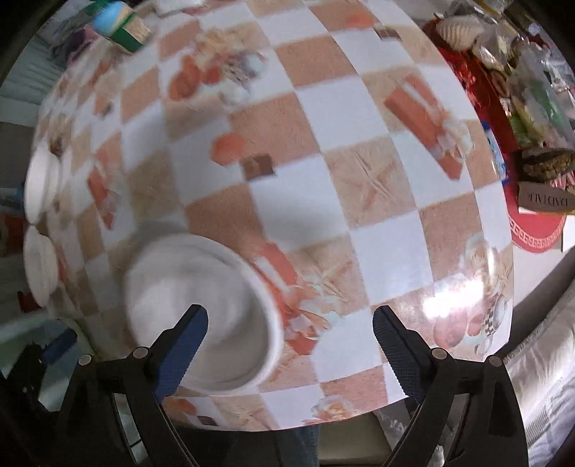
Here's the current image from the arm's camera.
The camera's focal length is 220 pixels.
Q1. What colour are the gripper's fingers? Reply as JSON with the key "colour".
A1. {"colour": "black"}

Q2. is the checked table located at (359, 119) closer than 0.4m to the camera
Return JSON.
A2. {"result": true}

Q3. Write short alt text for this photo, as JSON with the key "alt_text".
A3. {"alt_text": "View from above of a table with a checked, patterned surface and a white oval dish, with two gripper fingers in the foreground."}

Q4. how far the spot at pixel (310, 350) from the checked table located at (359, 119)
[m] Return JSON.
A4. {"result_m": 0.234}

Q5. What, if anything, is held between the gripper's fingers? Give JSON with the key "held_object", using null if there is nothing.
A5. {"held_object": null}

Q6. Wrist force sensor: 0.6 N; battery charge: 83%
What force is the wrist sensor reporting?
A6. 0.6 N

